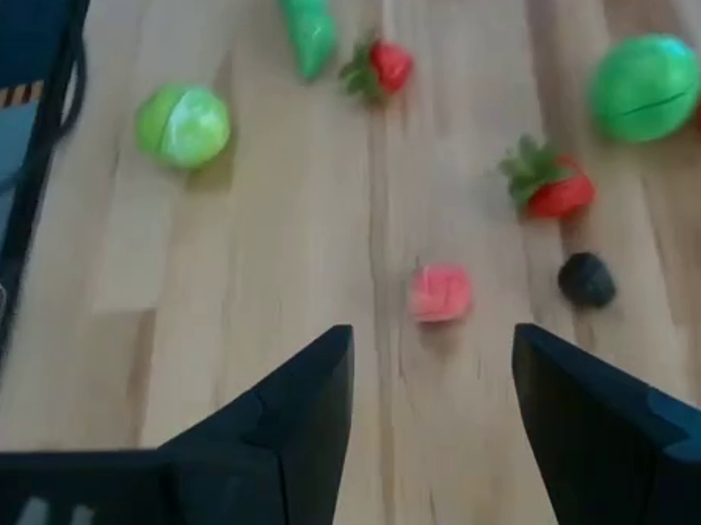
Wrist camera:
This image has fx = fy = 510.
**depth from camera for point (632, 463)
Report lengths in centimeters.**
about 6.1 cm

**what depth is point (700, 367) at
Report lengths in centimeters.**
about 21.3 cm

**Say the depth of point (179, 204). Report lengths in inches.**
about 12.4 in

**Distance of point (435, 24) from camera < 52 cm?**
yes

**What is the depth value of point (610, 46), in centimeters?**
about 27.5 cm

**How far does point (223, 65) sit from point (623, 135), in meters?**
about 0.250 m

